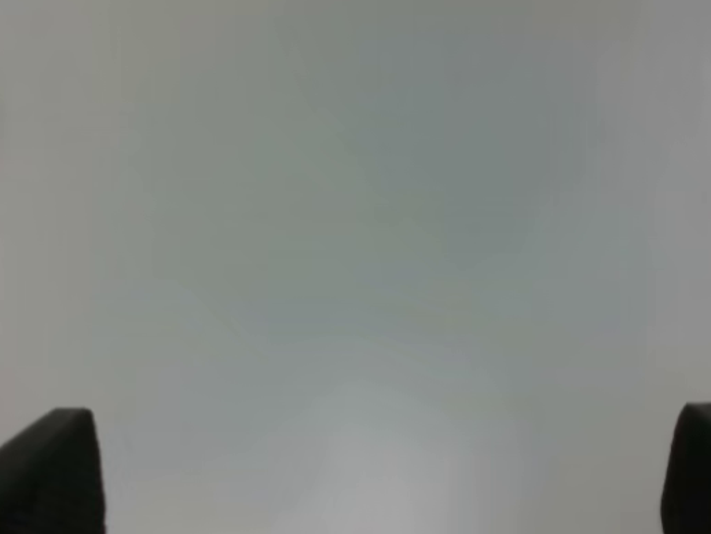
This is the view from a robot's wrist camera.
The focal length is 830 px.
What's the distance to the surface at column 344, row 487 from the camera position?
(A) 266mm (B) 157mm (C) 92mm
A

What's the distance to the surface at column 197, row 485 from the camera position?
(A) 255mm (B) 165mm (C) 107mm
A

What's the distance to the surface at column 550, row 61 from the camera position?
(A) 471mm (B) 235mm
B

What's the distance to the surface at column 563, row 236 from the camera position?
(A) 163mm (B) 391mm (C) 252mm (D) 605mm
C

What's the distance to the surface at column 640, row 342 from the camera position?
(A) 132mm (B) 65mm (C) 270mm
C

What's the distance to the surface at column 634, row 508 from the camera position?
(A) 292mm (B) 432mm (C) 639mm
A

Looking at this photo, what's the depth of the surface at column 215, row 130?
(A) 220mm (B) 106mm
A

